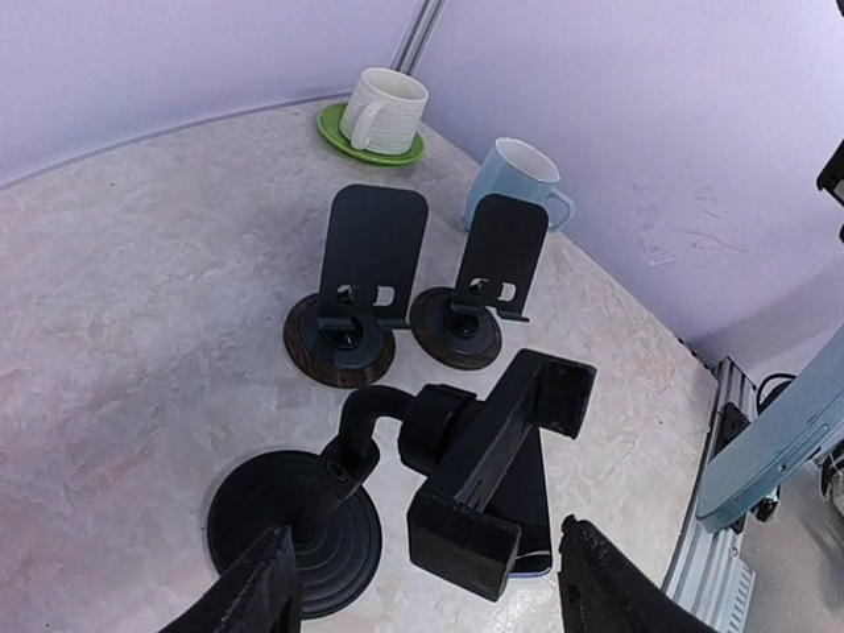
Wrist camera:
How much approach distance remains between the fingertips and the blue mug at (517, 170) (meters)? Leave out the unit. 0.418
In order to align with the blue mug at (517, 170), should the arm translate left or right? right
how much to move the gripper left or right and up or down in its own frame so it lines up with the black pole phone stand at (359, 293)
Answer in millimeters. left: 45, down: 40
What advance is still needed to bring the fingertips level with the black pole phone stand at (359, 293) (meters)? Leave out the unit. 0.235
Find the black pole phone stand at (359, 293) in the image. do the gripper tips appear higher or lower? lower
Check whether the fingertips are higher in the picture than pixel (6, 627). yes
